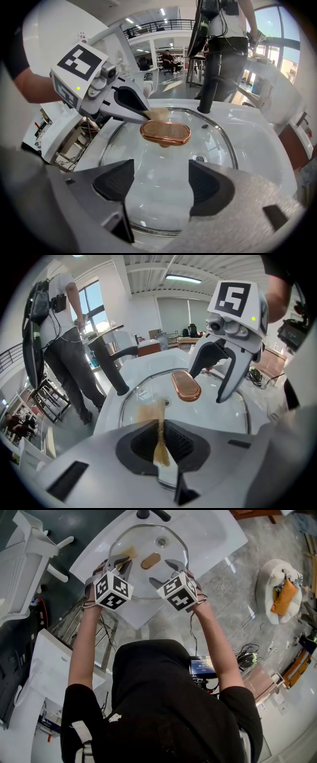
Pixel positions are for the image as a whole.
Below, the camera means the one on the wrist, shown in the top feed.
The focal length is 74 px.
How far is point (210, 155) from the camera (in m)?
0.14
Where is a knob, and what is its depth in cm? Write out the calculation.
Pixel: (164, 133)
Edges: (140, 130), (190, 137)
Size in pixels = sqrt((190 - 140)^2 + (137 - 130)^2) = 50 px
Real size: about 7.4 cm
Distance from the camera = focal length * real size / size in pixels = 74 * 7.4 / 50 = 11.0 cm
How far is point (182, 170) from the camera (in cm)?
13.1
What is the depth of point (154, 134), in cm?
10.5
